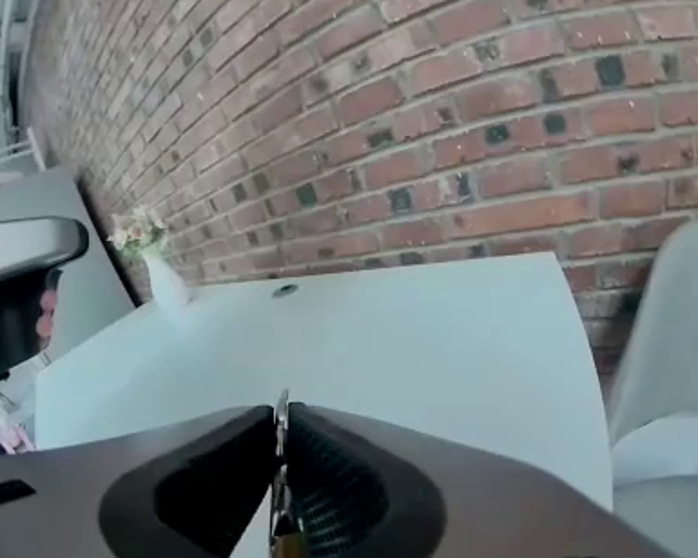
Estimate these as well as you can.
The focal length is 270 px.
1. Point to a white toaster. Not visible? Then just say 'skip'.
skip
2. How far is the spot at (x=158, y=169) from me, looking through this camera in meters?
0.688 meters
3. camera to the spot at (x=87, y=308) distance pls
Give it in meters.
0.923 meters
